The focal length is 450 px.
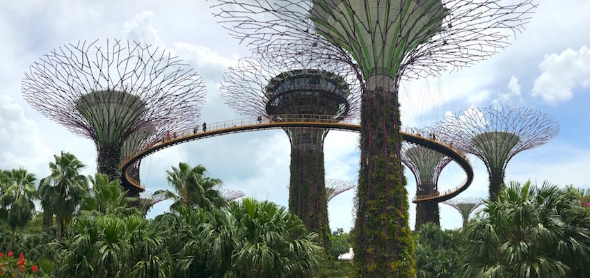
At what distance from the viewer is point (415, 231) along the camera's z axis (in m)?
55.9

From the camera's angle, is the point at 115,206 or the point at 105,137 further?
the point at 105,137

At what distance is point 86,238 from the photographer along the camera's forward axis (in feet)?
49.9

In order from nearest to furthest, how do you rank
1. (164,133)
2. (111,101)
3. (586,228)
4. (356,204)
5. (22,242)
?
1. (586,228)
2. (356,204)
3. (22,242)
4. (111,101)
5. (164,133)

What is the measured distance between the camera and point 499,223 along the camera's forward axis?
15.2m

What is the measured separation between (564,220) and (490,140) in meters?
35.6

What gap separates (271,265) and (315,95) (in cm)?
2755

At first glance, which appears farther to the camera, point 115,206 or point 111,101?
point 111,101

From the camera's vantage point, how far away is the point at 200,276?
15.8m

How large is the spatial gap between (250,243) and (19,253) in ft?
73.5

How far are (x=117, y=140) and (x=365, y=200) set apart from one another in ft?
73.0

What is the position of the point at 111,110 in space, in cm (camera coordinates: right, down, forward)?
(-1462, -225, 3612)

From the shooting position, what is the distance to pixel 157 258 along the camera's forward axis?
1524cm

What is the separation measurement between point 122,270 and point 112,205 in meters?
9.66

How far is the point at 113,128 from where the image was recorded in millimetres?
35438

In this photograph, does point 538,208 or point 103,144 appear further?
point 103,144

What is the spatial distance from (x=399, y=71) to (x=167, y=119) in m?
24.6

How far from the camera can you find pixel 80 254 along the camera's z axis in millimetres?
15156

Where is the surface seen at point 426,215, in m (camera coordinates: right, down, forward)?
(16.88, 9.75, 58.00)

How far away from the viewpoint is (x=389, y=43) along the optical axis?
2312cm

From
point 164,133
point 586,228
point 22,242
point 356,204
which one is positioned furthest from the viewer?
point 164,133

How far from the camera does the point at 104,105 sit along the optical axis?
3544cm

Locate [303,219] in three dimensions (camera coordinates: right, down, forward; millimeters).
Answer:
(660, 6629, 37375)
